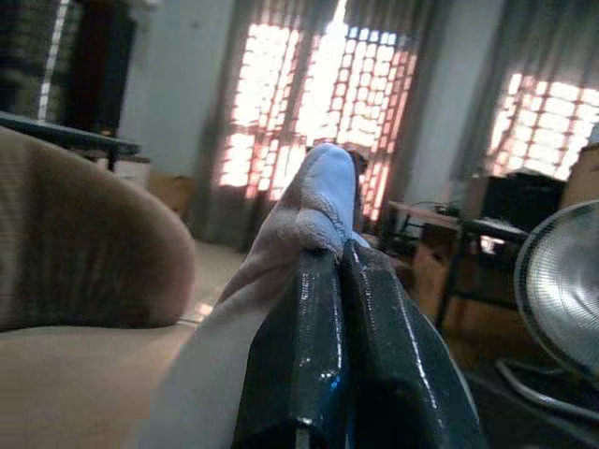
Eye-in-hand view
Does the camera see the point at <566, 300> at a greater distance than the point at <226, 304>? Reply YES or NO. YES.
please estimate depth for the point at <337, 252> 9.0 centimeters.
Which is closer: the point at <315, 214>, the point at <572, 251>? The point at <315, 214>.
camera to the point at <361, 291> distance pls 7.1 centimeters.
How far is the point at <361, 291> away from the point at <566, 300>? 111.1 centimeters.
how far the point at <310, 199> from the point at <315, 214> 0.7 centimeters.
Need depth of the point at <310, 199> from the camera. 10.2 centimeters.
